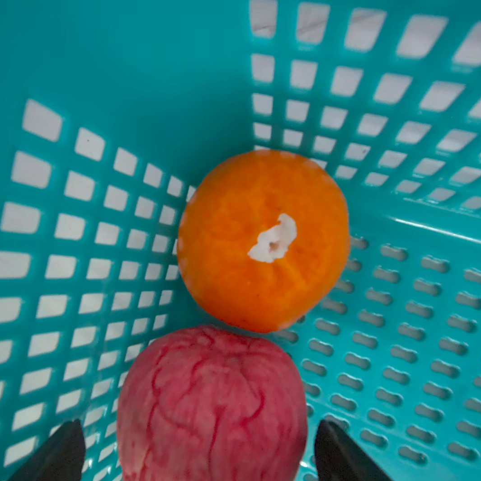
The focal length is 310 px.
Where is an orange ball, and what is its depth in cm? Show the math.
Pixel: (264, 240)
Opposite edges: (196, 190), (331, 289)
Span in the image = √((331 − 196)² + (289 − 190)²) = 167 px
Actual span ≈ 5.8 cm
Distance from the camera = focal length × actual span / span in the image = 310 × 5.8 / 167 = 10.8 cm
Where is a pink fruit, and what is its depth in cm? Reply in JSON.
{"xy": [212, 436], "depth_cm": 9.2}
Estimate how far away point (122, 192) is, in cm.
9.9
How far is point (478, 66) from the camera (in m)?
0.06
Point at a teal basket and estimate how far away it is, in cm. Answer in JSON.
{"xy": [479, 329], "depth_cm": 11.8}
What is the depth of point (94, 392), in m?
0.11
